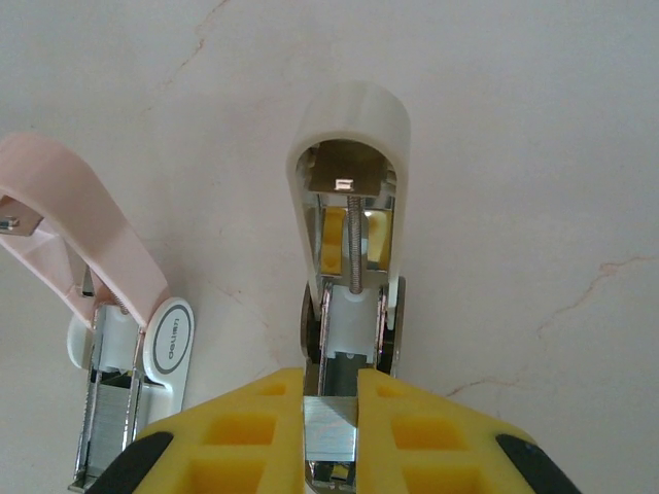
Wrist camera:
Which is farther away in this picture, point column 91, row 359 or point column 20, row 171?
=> Point column 91, row 359, it's more distant.
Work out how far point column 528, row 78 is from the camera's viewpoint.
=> About 13.6 cm from the camera.
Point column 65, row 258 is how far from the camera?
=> Roughly 10.1 cm.
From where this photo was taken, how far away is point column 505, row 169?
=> The depth is 13.2 cm.
